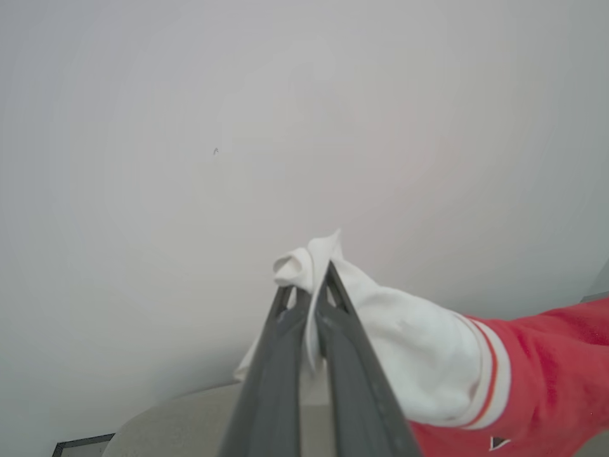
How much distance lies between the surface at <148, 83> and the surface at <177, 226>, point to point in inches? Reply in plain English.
Straight line: 7.2 inches.
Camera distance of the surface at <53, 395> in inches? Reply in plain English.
Maybe 20.5 inches.
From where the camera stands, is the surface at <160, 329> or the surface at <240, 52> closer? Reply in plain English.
Looks like the surface at <240, 52>.
